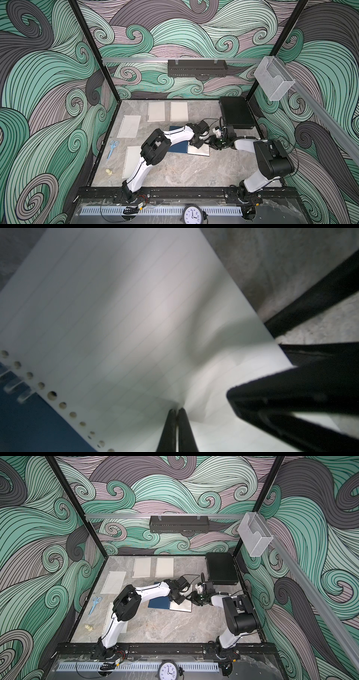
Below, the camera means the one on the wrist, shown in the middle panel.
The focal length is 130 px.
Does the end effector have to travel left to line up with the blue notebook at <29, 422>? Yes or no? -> yes
